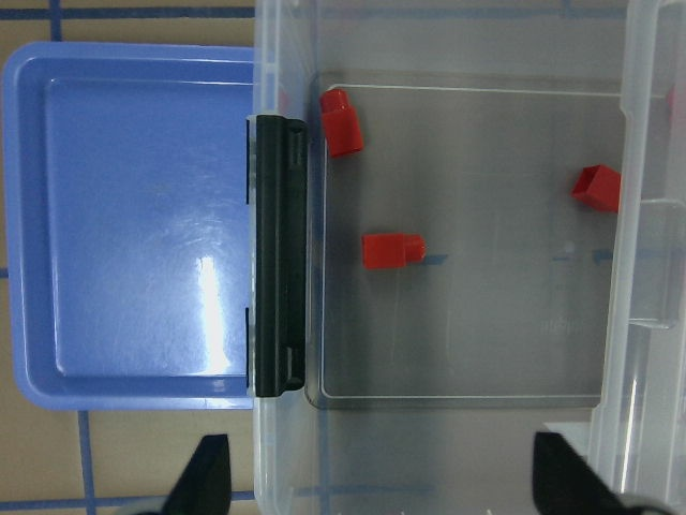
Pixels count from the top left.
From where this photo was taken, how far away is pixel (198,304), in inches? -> 19.2
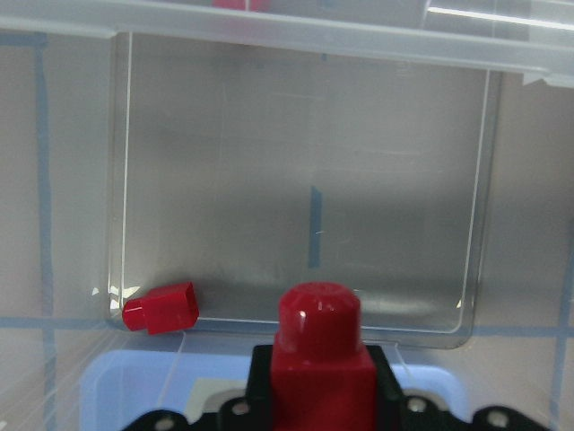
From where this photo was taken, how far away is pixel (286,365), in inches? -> 4.9
